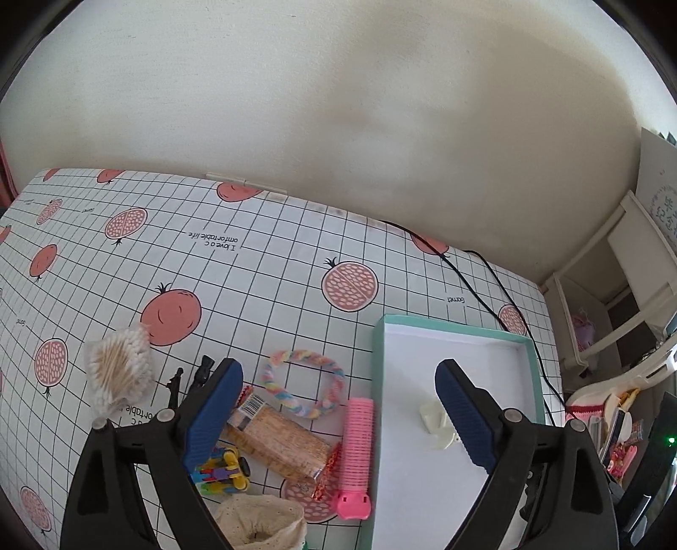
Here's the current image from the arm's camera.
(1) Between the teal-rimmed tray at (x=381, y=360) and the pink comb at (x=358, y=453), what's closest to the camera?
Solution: The pink comb.
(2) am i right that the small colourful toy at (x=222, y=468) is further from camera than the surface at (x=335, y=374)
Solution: No.
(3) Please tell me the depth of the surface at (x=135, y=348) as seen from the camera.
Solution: 6.8 inches.
